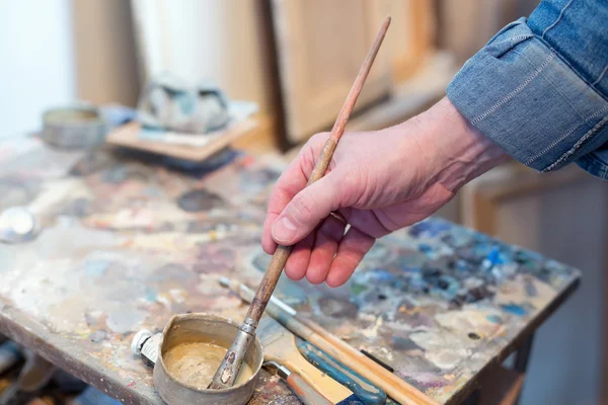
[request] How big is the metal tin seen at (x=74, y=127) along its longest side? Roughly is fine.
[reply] 7 centimeters
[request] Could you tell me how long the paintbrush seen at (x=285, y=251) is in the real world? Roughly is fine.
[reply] 34 centimeters
